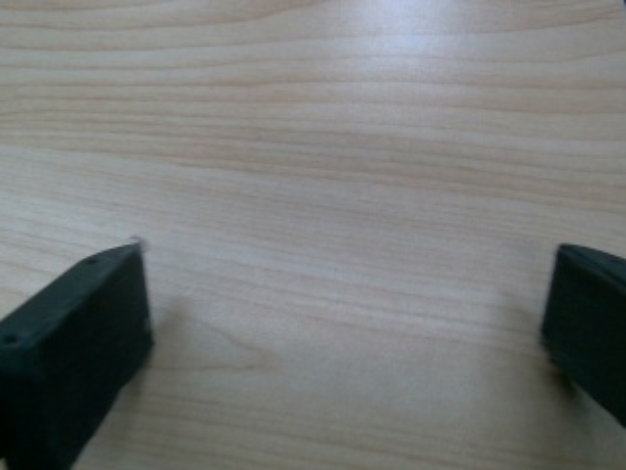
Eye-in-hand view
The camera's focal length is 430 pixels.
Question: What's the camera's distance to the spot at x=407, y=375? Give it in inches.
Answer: About 3.7 inches from the camera.

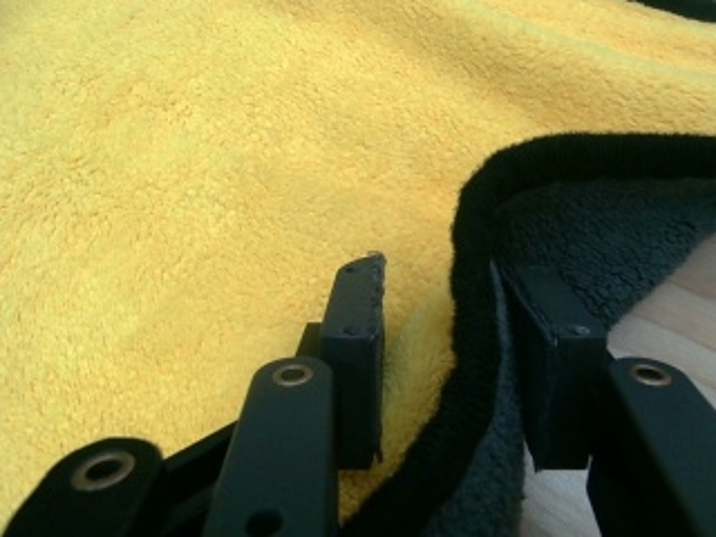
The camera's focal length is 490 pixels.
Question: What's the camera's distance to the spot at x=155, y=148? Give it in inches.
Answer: About 5.3 inches from the camera.

